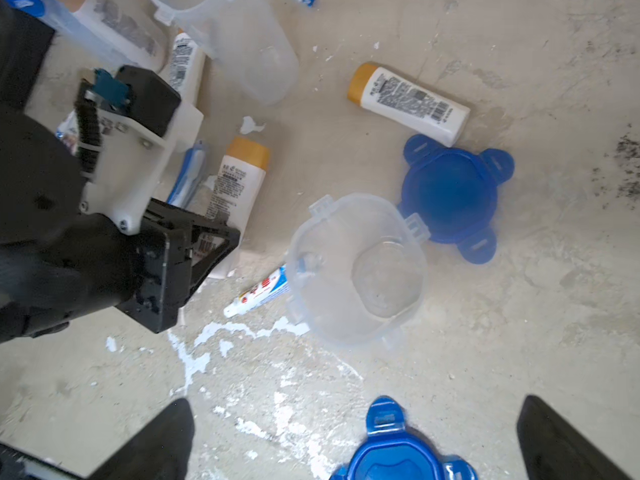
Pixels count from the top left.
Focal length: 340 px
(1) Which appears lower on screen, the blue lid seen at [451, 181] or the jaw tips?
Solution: The jaw tips.
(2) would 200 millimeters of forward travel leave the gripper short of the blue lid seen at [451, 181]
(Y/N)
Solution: Y.
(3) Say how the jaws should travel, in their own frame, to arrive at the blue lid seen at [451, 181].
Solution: Right 90 millimeters, down 22 millimeters, forward 241 millimeters.
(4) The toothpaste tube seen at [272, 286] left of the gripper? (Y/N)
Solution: Y.
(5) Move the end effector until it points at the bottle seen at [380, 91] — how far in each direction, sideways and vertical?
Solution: Right 24 millimeters, up 47 millimeters.
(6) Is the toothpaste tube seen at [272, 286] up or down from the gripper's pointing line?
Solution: Down.
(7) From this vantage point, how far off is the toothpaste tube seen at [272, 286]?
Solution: 330 millimeters.
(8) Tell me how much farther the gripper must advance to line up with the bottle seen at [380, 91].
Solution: 289 millimeters.
